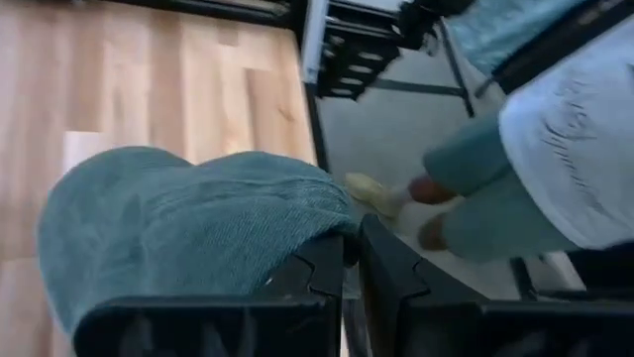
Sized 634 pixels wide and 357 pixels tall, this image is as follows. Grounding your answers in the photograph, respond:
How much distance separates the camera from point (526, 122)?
2.256 ft

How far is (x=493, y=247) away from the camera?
915 mm

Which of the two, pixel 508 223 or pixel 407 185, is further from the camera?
pixel 407 185

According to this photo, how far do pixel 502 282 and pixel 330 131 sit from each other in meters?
1.196

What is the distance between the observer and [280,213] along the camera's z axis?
0.318 feet

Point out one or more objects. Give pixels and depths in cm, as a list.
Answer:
- person [554,129]: 63.3 cm

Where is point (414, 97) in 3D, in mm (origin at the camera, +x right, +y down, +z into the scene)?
(551, -481, 1848)

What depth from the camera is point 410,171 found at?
5.402 ft

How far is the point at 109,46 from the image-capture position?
1.402 ft

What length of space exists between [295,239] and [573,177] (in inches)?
29.16

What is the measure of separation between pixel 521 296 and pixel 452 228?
1006 mm

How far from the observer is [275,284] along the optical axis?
2.48 inches

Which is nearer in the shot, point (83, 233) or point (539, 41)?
point (83, 233)

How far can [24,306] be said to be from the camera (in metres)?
0.311

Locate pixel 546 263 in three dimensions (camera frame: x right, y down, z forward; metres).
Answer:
(1.283, 0.464, 1.793)

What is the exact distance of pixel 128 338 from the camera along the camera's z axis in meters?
0.035

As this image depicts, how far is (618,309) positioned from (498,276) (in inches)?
76.08

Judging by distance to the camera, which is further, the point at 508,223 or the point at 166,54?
the point at 508,223
